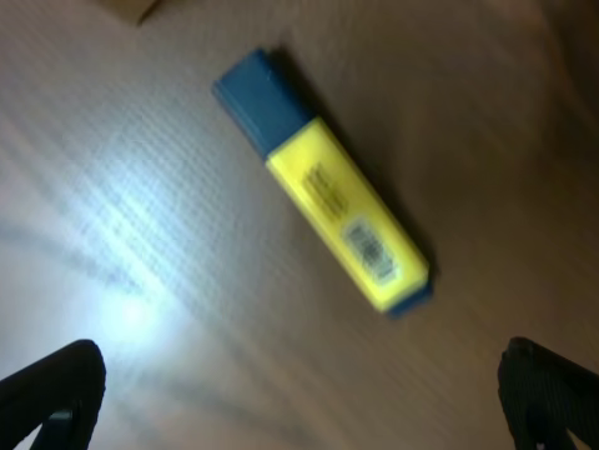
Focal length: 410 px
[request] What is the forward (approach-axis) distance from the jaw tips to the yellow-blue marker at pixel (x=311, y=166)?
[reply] 77mm
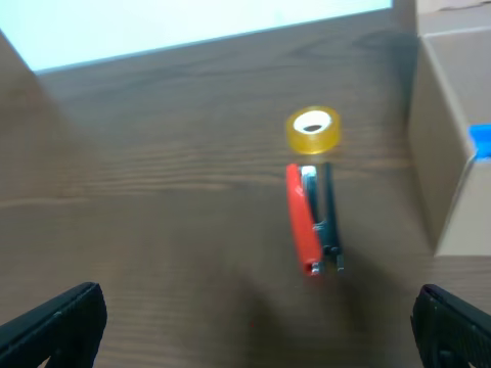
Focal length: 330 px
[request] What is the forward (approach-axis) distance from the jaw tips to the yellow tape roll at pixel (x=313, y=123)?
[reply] 268mm
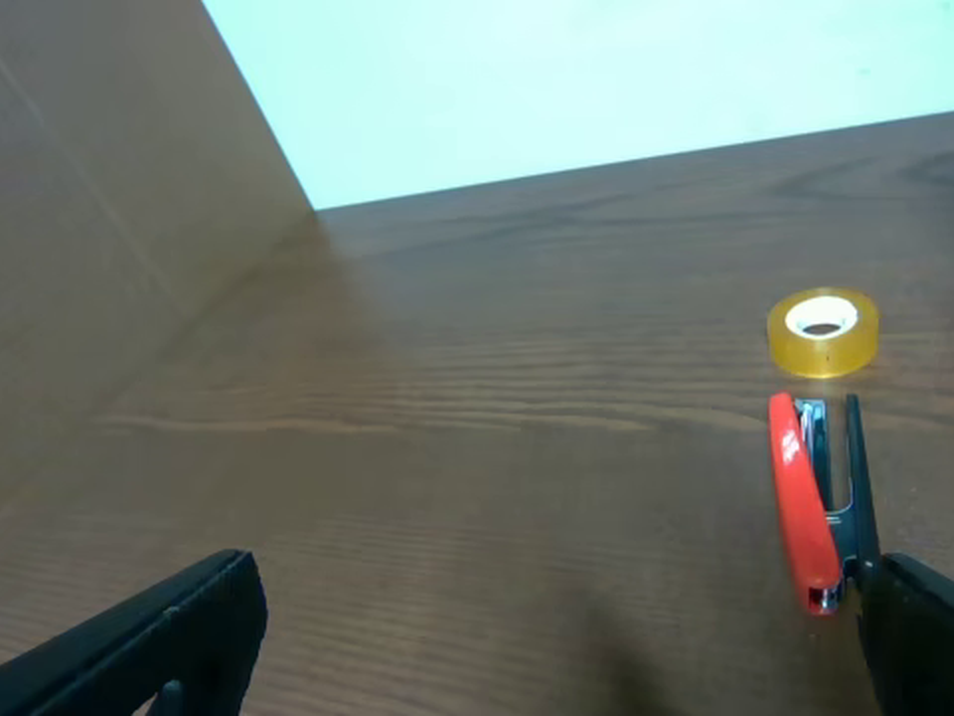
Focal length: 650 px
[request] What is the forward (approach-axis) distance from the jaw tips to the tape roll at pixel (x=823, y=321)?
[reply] 246mm
